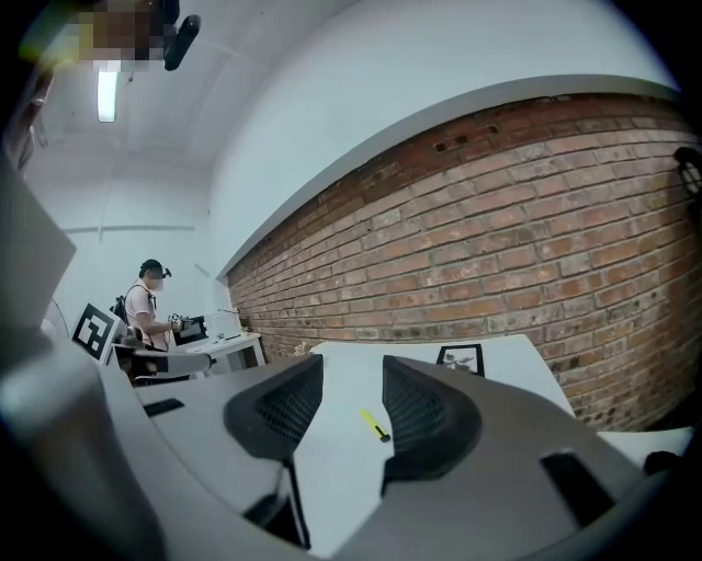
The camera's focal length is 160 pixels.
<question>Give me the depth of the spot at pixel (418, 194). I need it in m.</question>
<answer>It's roughly 0.487 m from the lens.</answer>
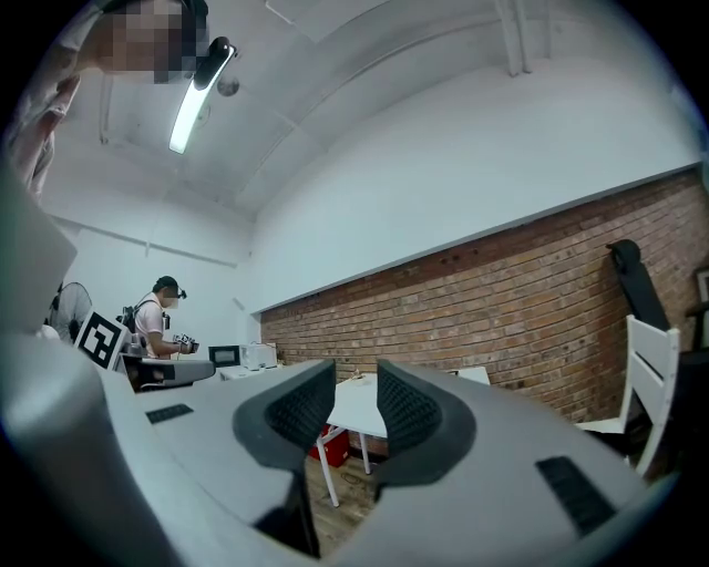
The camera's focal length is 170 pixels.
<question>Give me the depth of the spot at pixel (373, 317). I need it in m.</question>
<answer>It's roughly 1.134 m from the lens.</answer>
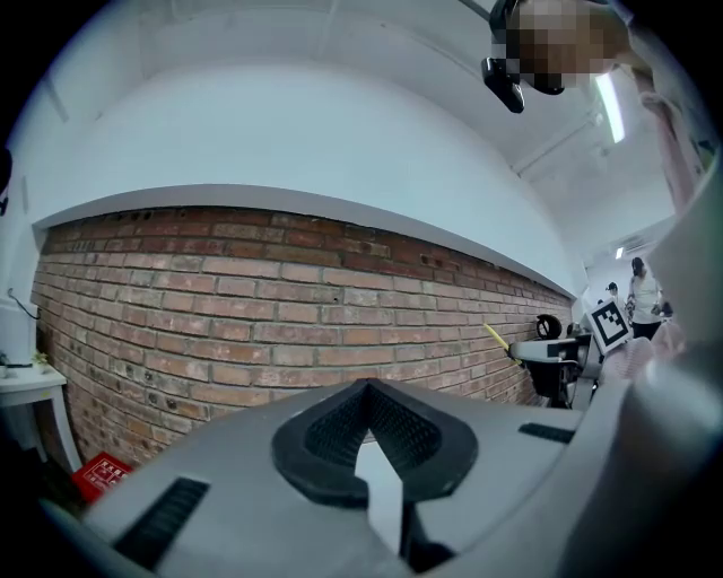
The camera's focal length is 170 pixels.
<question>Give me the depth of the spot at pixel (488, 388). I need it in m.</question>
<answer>It's roughly 0.615 m from the lens.</answer>
